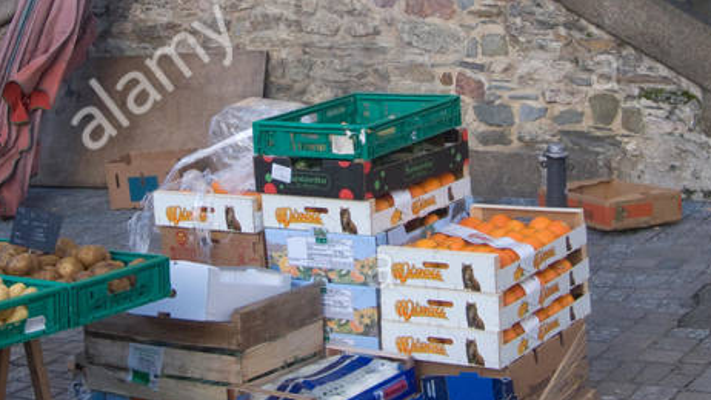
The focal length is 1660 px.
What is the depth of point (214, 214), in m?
5.414
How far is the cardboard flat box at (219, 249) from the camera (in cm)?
538.3
